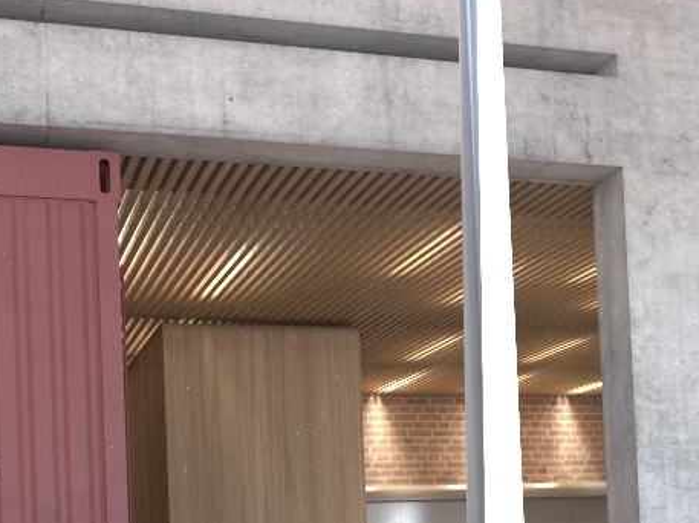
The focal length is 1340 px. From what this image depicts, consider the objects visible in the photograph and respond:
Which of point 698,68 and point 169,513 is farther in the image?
point 169,513

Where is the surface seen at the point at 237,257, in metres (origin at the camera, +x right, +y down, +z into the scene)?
(-0.67, -0.01, 8.32)

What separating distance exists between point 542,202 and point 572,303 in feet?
9.13

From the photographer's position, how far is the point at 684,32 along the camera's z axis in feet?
23.0

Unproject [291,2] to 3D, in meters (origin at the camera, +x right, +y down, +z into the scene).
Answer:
(-0.25, -1.14, 6.42)

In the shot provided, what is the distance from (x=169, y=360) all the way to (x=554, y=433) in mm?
6326

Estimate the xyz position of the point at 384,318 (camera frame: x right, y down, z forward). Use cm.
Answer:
(27, 44, 1039)

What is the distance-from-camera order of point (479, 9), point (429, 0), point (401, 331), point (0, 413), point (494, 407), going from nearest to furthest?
point (494, 407), point (479, 9), point (0, 413), point (429, 0), point (401, 331)

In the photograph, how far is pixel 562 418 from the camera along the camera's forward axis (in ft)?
49.1

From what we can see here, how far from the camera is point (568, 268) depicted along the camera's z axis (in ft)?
29.0

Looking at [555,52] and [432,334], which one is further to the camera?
[432,334]

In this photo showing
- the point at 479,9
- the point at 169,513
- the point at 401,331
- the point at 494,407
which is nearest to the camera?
the point at 494,407

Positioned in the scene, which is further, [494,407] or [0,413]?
[0,413]

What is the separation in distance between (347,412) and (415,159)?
3.93m

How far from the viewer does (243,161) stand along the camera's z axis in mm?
6497

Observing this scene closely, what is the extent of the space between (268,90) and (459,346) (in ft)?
18.6

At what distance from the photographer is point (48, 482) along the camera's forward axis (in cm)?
572

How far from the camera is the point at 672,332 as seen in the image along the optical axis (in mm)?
6603

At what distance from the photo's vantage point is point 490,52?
226 centimetres

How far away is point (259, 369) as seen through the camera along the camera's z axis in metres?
10.0

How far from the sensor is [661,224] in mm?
6721

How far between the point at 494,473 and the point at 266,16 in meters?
4.54

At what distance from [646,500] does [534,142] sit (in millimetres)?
1801
